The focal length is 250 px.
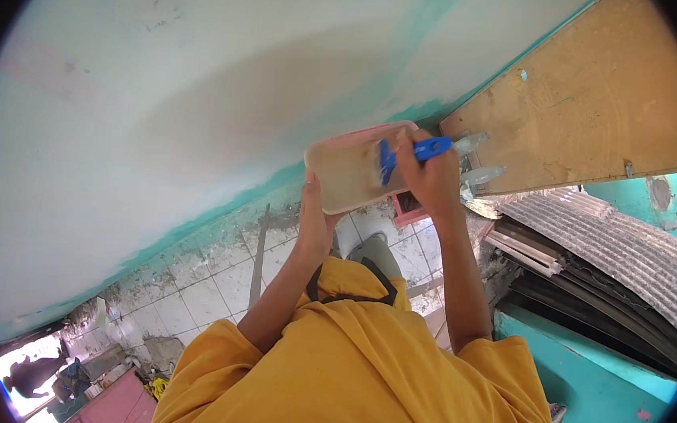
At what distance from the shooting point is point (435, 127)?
1.433 metres

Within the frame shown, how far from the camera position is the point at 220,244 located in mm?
1305

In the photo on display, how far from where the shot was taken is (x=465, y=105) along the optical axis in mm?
1042

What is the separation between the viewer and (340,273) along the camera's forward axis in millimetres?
497

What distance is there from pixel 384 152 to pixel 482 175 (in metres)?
0.619

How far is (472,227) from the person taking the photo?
1.404 meters

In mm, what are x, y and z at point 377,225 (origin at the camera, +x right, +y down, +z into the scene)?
(217, 78, 1372)

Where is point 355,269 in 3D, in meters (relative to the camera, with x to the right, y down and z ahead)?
(0.037, 0.127, 0.525)

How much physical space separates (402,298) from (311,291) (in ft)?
0.646

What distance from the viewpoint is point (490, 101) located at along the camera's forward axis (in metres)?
0.858

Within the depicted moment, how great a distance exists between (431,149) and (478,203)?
1.383 meters

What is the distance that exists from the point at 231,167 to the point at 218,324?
1.521 ft

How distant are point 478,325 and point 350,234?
1.040m

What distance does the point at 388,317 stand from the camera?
0.319m

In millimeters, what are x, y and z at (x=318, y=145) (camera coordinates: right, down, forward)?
(-29, -96, 350)

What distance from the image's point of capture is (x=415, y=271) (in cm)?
135.2

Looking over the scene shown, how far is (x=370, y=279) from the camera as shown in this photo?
49.5cm

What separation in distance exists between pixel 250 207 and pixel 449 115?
1.256m
